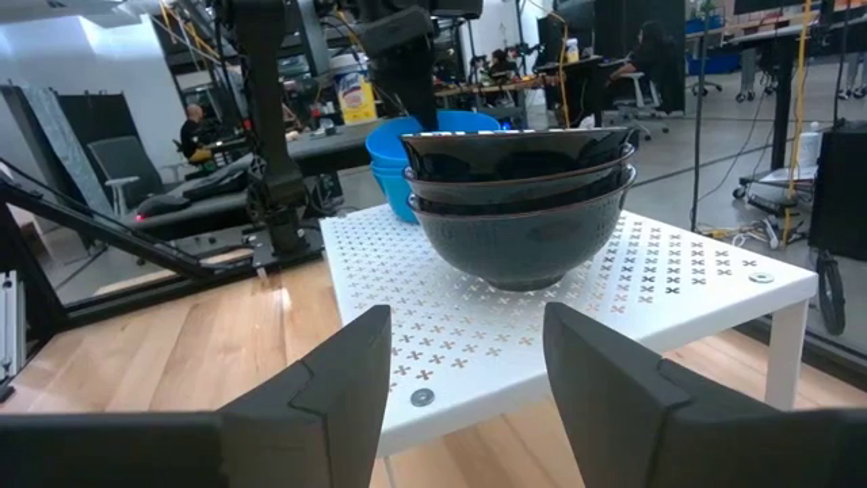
The left-right offset of the bowl @ [516, 250] with respect to the end effector is 29 millimetres right.
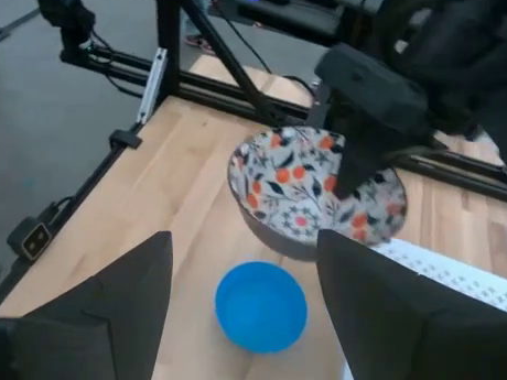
The left-right offset of the blue bowl @ [259, 297] with respect to the end effector is 53 millimetres right.
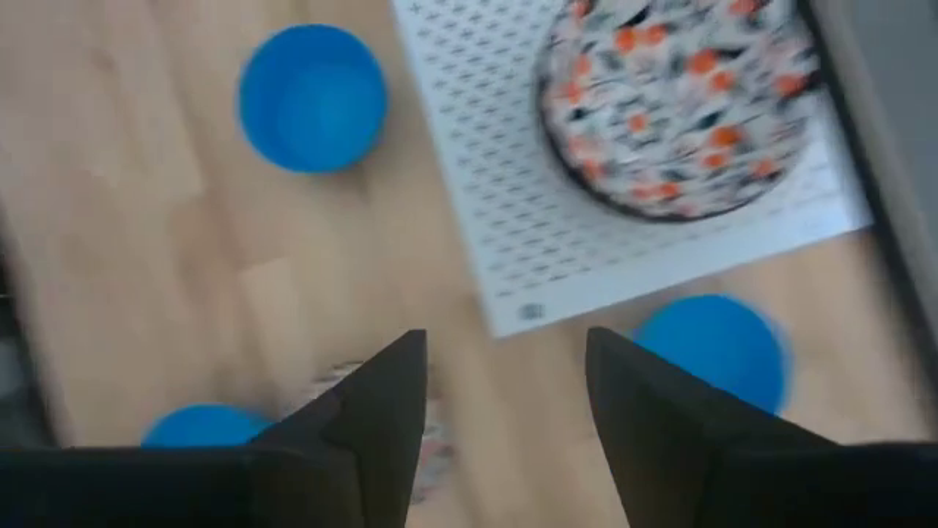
The left-right offset of the bright blue mini bowl @ [207, 424] with respect to the end effector is 229 millimetres left.
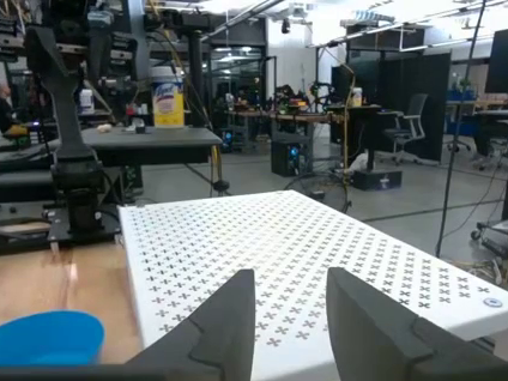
The left-right offset of the blue bowl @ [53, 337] with respect to the end effector is 220 millimetres left.
